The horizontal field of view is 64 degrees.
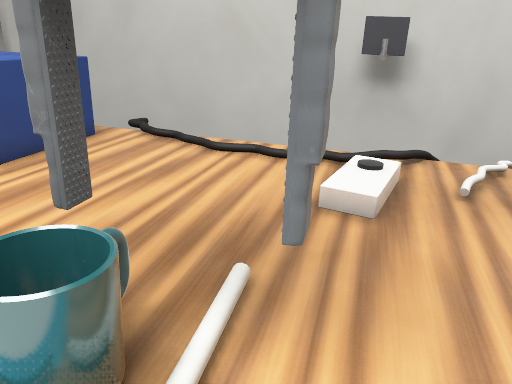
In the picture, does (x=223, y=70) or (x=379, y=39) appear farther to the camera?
(x=223, y=70)

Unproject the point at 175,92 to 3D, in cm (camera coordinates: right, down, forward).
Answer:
(-34.7, -42.9, 175.3)

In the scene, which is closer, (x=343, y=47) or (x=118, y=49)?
(x=343, y=47)

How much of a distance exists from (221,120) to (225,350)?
1.533 metres

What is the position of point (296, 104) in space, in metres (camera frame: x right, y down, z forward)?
(0.018, -0.040, 0.184)

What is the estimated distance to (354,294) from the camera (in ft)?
1.093

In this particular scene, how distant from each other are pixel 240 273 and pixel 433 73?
1400 millimetres

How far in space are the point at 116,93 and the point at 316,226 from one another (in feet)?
5.300

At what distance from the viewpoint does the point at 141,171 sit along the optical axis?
2.004 feet

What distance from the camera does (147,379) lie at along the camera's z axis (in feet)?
0.796

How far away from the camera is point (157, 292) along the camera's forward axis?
1.066ft

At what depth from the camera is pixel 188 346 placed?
0.823 feet

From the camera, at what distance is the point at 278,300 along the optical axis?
32.1 cm

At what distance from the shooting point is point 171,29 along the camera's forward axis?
1667mm

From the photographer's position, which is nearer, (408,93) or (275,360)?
(275,360)

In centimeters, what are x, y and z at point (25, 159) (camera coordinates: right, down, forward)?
(-36.5, -5.1, 64.4)

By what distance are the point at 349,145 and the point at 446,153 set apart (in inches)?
14.21

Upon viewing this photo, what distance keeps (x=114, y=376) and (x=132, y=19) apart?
1.742 metres

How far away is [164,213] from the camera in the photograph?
0.470 metres

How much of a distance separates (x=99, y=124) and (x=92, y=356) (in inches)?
73.51

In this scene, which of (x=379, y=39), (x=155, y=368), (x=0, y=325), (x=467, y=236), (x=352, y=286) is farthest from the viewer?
(x=379, y=39)

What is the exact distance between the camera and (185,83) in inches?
68.01

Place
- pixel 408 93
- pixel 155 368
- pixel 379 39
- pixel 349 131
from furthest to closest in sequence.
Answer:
pixel 349 131, pixel 408 93, pixel 379 39, pixel 155 368
